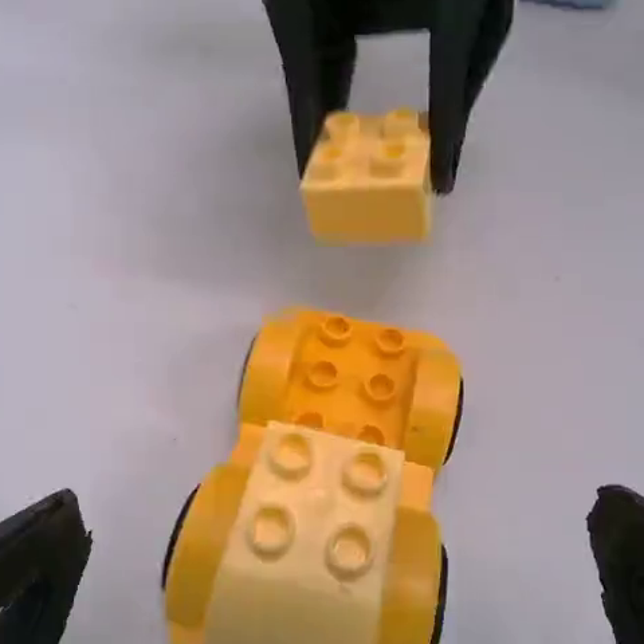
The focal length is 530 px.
[request] Euclidean distance, fingertips → the pale yellow block located at (301,577)?
[reply] 1.6 cm, roughly.
